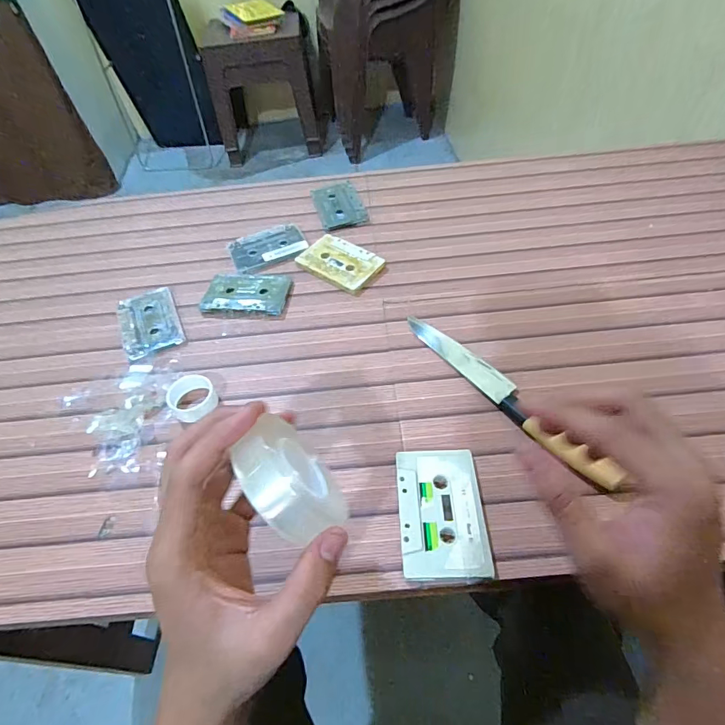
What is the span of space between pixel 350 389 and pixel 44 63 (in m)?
2.279

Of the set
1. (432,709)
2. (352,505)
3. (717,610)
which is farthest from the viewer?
(432,709)

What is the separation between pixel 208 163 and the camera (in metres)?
2.278

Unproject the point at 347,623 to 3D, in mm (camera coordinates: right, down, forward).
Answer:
(-31, 560, 922)

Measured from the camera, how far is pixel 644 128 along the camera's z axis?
2.866ft

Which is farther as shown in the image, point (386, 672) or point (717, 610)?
point (386, 672)

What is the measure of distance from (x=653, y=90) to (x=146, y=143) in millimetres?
2440

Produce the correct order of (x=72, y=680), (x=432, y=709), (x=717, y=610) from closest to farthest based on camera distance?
1. (x=717, y=610)
2. (x=432, y=709)
3. (x=72, y=680)

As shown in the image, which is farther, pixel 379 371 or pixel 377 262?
pixel 377 262

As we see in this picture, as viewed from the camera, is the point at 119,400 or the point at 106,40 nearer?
the point at 119,400

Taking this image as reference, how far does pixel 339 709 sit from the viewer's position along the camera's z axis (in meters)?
0.842

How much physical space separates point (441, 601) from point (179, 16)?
245.8cm

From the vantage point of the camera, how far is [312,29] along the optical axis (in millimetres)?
2310

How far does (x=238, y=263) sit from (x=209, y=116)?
208.6 centimetres

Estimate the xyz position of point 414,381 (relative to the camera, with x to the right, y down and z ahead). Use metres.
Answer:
(0.052, 0.019, 0.425)

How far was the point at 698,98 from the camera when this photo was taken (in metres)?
0.744

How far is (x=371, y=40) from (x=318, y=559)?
2.393 meters

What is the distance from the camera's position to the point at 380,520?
0.343 m

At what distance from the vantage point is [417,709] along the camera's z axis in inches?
32.71

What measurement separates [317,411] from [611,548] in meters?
0.259

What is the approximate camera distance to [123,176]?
2.225 meters

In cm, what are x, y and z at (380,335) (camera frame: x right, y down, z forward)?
(2.0, -2.9, 46.8)

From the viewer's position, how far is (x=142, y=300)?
0.519m
